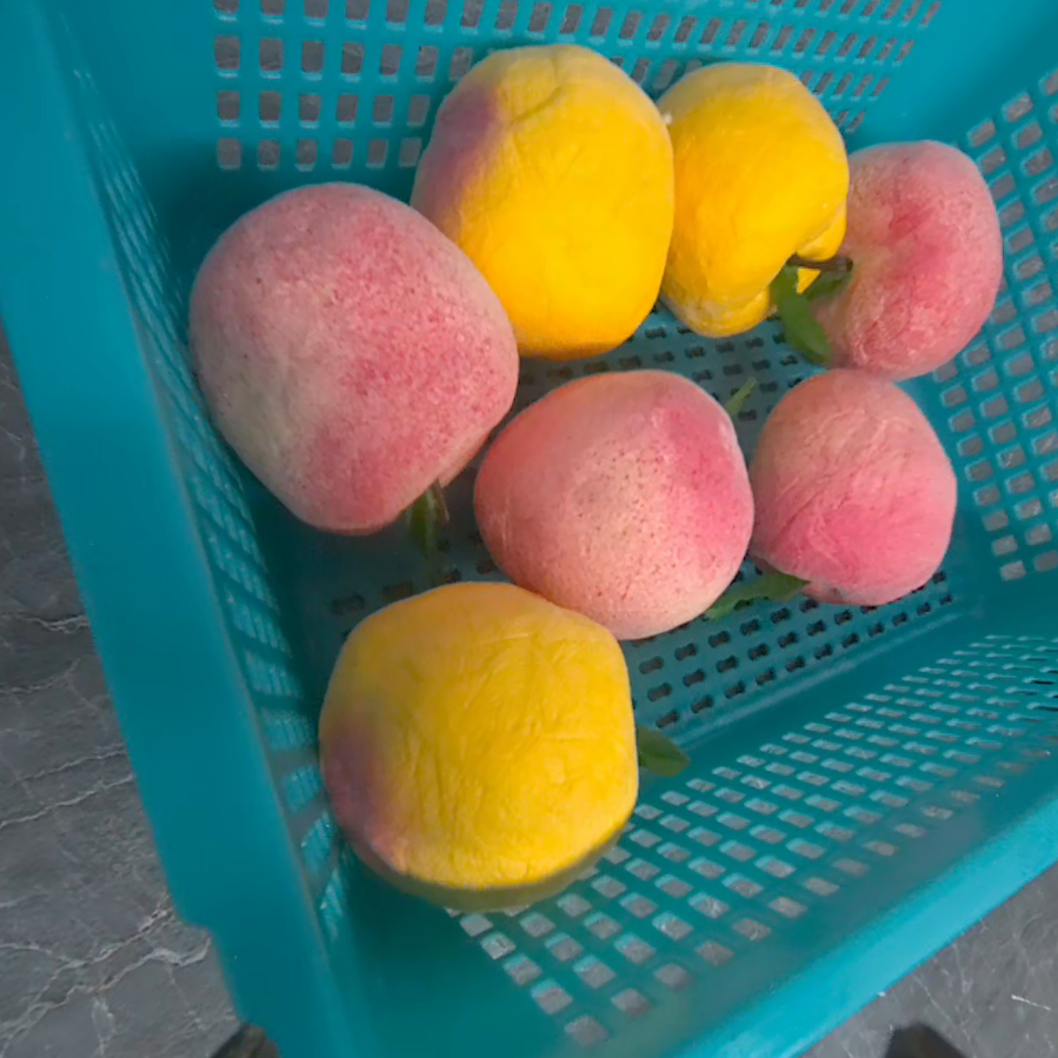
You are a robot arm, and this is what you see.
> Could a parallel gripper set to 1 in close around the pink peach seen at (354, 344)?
No
